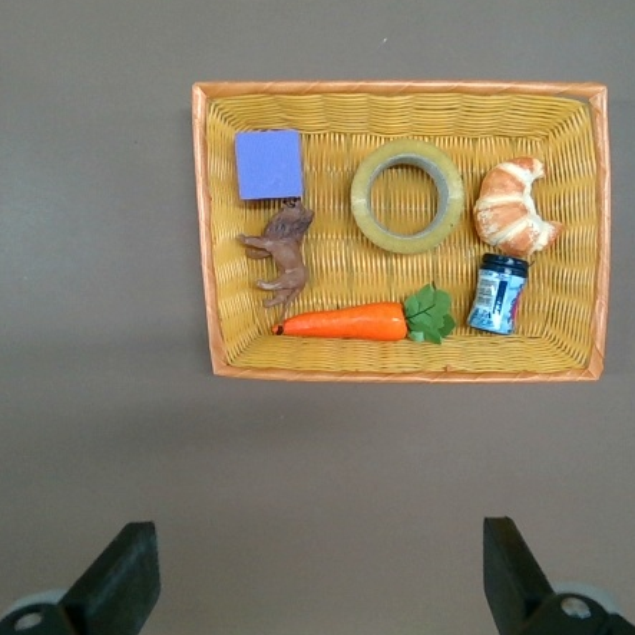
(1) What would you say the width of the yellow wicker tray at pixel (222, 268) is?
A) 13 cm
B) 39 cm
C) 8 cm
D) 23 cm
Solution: B)
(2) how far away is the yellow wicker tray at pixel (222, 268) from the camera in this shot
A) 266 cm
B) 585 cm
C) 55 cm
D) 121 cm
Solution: C)
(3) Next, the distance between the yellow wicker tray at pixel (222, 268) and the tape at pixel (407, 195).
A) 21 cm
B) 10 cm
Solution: A)
